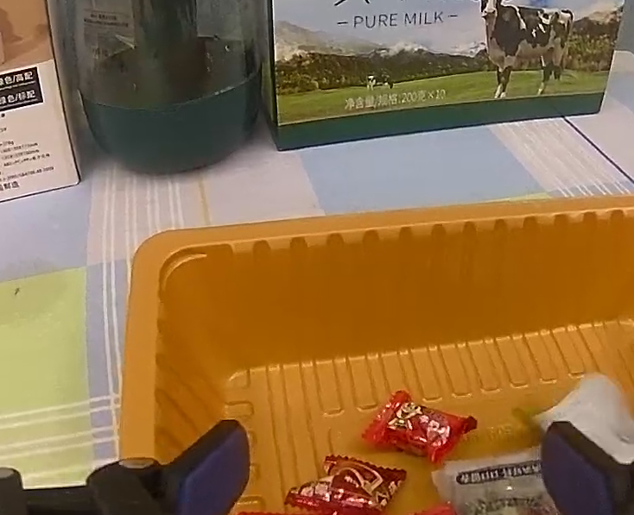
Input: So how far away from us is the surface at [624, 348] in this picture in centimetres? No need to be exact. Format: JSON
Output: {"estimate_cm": 30}
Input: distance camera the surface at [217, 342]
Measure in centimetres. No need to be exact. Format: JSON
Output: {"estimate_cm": 28}
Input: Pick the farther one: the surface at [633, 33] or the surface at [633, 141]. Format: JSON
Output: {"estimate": "surface at [633, 33]"}
